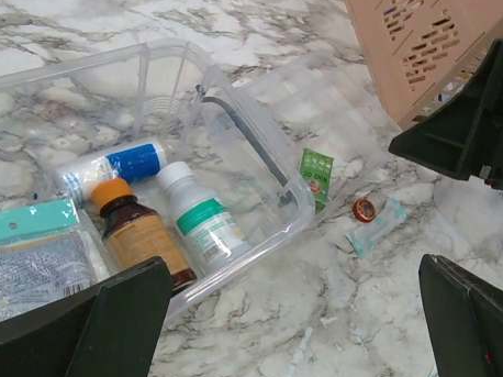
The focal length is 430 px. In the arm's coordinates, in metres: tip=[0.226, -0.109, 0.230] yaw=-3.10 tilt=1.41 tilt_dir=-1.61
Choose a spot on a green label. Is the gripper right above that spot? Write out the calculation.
Green label: pixel (204, 211)
Where the gripper would land: (178, 367)
Offset right in the picture ≈ -0.003 m
Offset up in the picture ≈ 0.109 m
Picture right, in the arm's axes = (cos(yaw), sin(yaw)) = (cos(-3.10), sin(-3.10)) = (-0.999, -0.042)
Picture up, in the arm's axes = (-sin(yaw), cos(yaw)) = (0.042, -0.999)
Move = offset right × picture right + offset up × picture up = -0.003 × (-0.999, -0.042) + 0.109 × (0.042, -0.999) = (0.008, -0.109) m
New position = tip + move = (0.226, -0.109) + (0.008, -0.109) = (0.234, -0.218) m
Length of the move = √(0.008² + (-0.109)²) = 0.109 m
Lined up (within 0.02 m)? 0.109 ≥ 0.02, so no
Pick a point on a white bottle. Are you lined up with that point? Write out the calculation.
White bottle: pixel (212, 233)
Where the gripper would land: (178, 367)
Offset right in the picture ≈ 0.005 m
Offset up in the picture ≈ 0.092 m
Picture right, in the arm's axes = (cos(yaw), sin(yaw)) = (cos(-3.10), sin(-3.10)) = (-0.999, -0.042)
Picture up, in the arm's axes = (-sin(yaw), cos(yaw)) = (0.042, -0.999)
Move = offset right × picture right + offset up × picture up = 0.005 × (-0.999, -0.042) + 0.092 × (0.042, -0.999) = (-0.001, -0.092) m
New position = tip + move = (0.226, -0.109) + (-0.001, -0.092) = (0.225, -0.201) m
Length of the move = √((-0.001)² + (-0.092)²) = 0.092 m
Lined up (within 0.02 m)? 0.092 ≥ 0.02, so no
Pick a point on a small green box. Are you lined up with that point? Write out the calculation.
Small green box: pixel (316, 166)
Where the gripper would land: (178, 367)
Offset right in the picture ≈ 0.104 m
Offset up in the picture ≈ 0.197 m
Picture right, in the arm's axes = (cos(yaw), sin(yaw)) = (cos(-3.10), sin(-3.10)) = (-0.999, -0.042)
Picture up, in the arm's axes = (-sin(yaw), cos(yaw)) = (0.042, -0.999)
Move = offset right × picture right + offset up × picture up = 0.104 × (-0.999, -0.042) + 0.197 × (0.042, -0.999) = (-0.096, -0.201) m
New position = tip + move = (0.226, -0.109) + (-0.096, -0.201) = (0.130, -0.310) m
Length of the move = √((-0.096)² + (-0.201)²) = 0.223 m
Lined up (within 0.02 m)? 0.223 ≥ 0.02, so no
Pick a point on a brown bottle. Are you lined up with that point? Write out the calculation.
Brown bottle: pixel (136, 235)
Where the gripper would land: (178, 367)
Offset right in the picture ≈ -0.049 m
Offset up in the picture ≈ 0.079 m
Picture right, in the arm's axes = (cos(yaw), sin(yaw)) = (cos(-3.10), sin(-3.10)) = (-0.999, -0.042)
Picture up, in the arm's axes = (-sin(yaw), cos(yaw)) = (0.042, -0.999)
Move = offset right × picture right + offset up × picture up = -0.049 × (-0.999, -0.042) + 0.079 × (0.042, -0.999) = (0.052, -0.077) m
New position = tip + move = (0.226, -0.109) + (0.052, -0.077) = (0.278, -0.186) m
Length of the move = √(0.052² + (-0.077)²) = 0.093 m
Lined up (within 0.02 m)? 0.093 ≥ 0.02, so no
